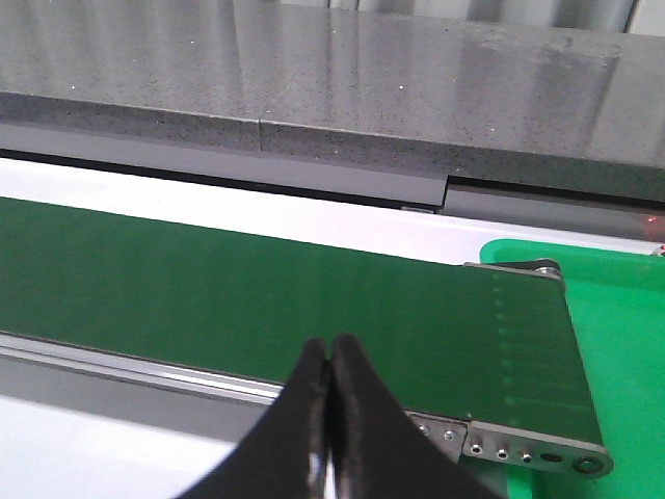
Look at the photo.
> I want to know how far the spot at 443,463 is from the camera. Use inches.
2.7
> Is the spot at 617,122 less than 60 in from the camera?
Yes.
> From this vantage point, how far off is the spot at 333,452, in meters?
0.096
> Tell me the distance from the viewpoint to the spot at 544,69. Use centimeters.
79.9
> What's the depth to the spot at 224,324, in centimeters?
35.8
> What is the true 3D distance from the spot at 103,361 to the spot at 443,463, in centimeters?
31.9
